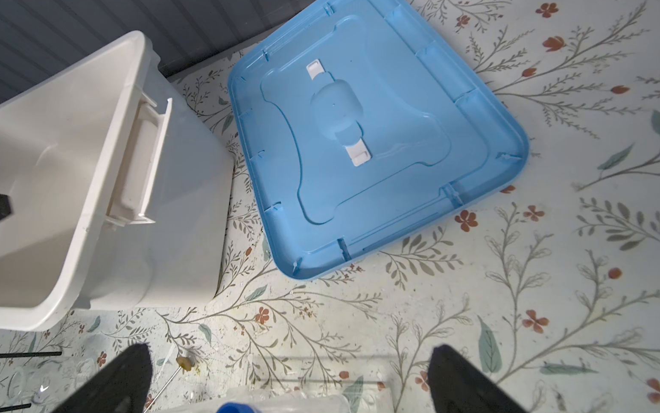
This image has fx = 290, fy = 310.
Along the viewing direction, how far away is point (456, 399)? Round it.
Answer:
~0.09 meters
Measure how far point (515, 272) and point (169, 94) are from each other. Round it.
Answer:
~0.31 meters
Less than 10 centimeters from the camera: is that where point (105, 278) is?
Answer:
No
